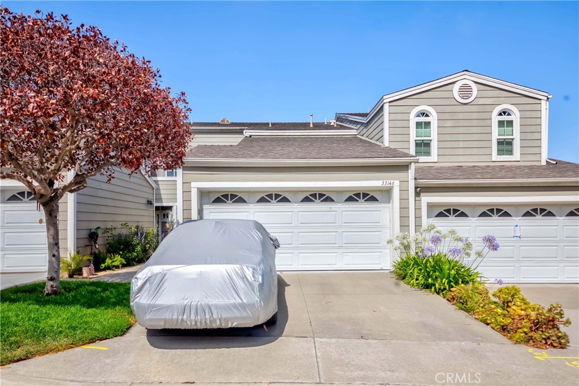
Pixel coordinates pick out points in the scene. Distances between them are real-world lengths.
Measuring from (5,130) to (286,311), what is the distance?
16.8 ft

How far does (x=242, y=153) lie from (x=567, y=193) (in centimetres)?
853

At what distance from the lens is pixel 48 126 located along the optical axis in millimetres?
5750

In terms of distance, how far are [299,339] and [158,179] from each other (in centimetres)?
1313

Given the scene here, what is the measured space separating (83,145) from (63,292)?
272 centimetres

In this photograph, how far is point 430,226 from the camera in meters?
8.80

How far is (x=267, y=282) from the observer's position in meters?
4.85

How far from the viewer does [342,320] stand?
590cm

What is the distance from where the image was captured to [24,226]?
9891mm

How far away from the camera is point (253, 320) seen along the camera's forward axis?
461 centimetres

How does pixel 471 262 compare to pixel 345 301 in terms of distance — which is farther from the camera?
pixel 471 262

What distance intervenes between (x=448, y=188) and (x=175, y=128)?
22.8ft

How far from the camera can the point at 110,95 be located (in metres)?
5.79

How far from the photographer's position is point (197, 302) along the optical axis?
4.50 metres

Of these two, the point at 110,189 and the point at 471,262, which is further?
the point at 110,189

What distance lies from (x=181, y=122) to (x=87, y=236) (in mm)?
5427

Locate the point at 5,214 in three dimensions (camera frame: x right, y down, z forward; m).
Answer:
(-7.39, 0.55, 9.83)

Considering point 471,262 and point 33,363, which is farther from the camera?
point 471,262

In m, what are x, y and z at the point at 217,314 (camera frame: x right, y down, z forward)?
(-0.86, 1.45, 4.51)

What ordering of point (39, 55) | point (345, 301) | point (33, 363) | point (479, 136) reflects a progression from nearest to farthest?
point (33, 363), point (39, 55), point (345, 301), point (479, 136)

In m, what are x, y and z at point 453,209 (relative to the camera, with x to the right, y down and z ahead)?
(4.33, 0.43, 9.97)

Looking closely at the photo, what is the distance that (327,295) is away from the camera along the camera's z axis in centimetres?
736

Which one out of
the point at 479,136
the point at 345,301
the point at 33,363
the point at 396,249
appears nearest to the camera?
the point at 33,363
